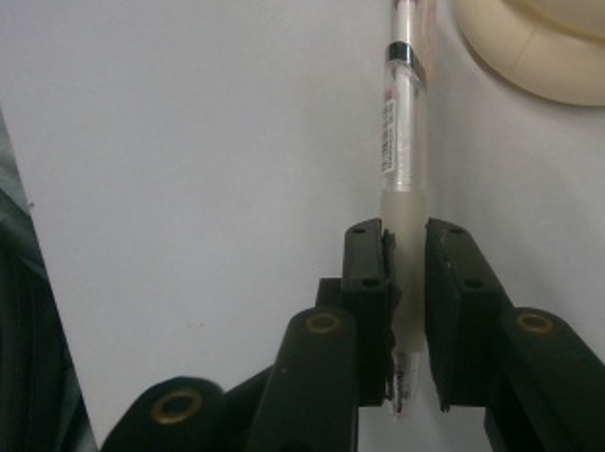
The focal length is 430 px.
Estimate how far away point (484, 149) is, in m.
0.16
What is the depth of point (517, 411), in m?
0.07
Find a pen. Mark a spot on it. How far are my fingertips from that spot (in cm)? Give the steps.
Where the fingertips would meet: at (395, 259), depth ~ 11.2 cm
Pen: at (404, 210), depth ~ 9.4 cm
Forward = object depth - fingertip depth = 9.4 - 11.2 = -1.8 cm
Right of the fingertips ~ 0.1 cm
Down from the fingertips ~ -1.2 cm
Total distance = sqrt(forward**2 + right**2 + down**2) = sqrt((-1.8)**2 + 0.1**2 + (-1.2)**2) = 2.2 cm
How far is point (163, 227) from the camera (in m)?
0.15
